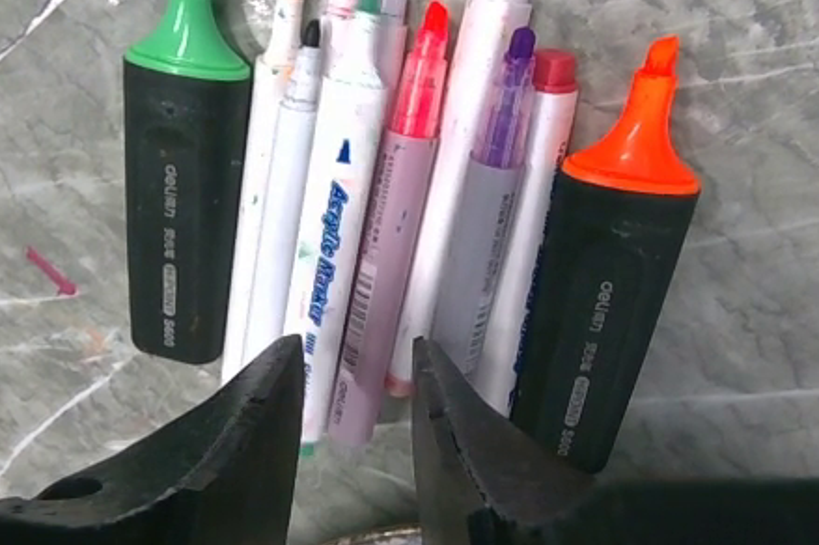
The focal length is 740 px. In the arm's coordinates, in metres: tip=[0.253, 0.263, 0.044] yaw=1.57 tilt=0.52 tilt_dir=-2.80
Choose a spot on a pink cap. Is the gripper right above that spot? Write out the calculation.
Pink cap: at (555, 77)
Where the gripper would land: (368, 323)
Error right in the picture: about 0.036 m
Error up in the picture: about 0.053 m
Picture right, in the arm's axes = (cos(yaw), sin(yaw)) = (cos(1.57), sin(1.57)) = (0.001, 1.000)
Picture up, in the arm's axes = (-sin(yaw), cos(yaw)) = (-1.000, 0.001)
Move = error right * picture right + error up * picture up = 0.036 * (0.001, 1.000) + 0.053 * (-1.000, 0.001) = (-0.053, 0.036) m
Goal = tip + move = (0.253, 0.263) + (-0.053, 0.036) = (0.200, 0.299) m
Length of the move = sqrt((-0.053)^2 + 0.036^2) = 0.064 m
Lined up (within 0.02 m)? 0.064 >= 0.02, so no
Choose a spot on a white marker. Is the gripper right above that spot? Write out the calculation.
White marker: at (338, 167)
Where the gripper would land: (368, 323)
Error right in the picture: about -0.006 m
Error up in the picture: about 0.035 m
Picture right, in the arm's axes = (cos(yaw), sin(yaw)) = (cos(1.57), sin(1.57)) = (0.001, 1.000)
Picture up, in the arm's axes = (-sin(yaw), cos(yaw)) = (-1.000, 0.001)
Move = error right * picture right + error up * picture up = -0.006 * (0.001, 1.000) + 0.035 * (-1.000, 0.001) = (-0.035, -0.006) m
Goal = tip + move = (0.253, 0.263) + (-0.035, -0.006) = (0.218, 0.257) m
Length of the move = sqrt((-0.035)^2 + (-0.006)^2) = 0.036 m
Lined up (within 0.02 m)? 0.036 >= 0.02, so no
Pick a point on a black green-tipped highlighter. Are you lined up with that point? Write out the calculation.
Black green-tipped highlighter: at (185, 77)
Where the gripper would land: (368, 323)
Error right in the picture: about -0.037 m
Error up in the picture: about 0.052 m
Picture right, in the arm's axes = (cos(yaw), sin(yaw)) = (cos(1.57), sin(1.57)) = (0.001, 1.000)
Picture up, in the arm's axes = (-sin(yaw), cos(yaw)) = (-1.000, 0.001)
Move = error right * picture right + error up * picture up = -0.037 * (0.001, 1.000) + 0.052 * (-1.000, 0.001) = (-0.052, -0.037) m
Goal = tip + move = (0.253, 0.263) + (-0.052, -0.037) = (0.201, 0.226) m
Length of the move = sqrt((-0.052)^2 + (-0.037)^2) = 0.064 m
Lined up (within 0.02 m)? 0.064 >= 0.02, so no
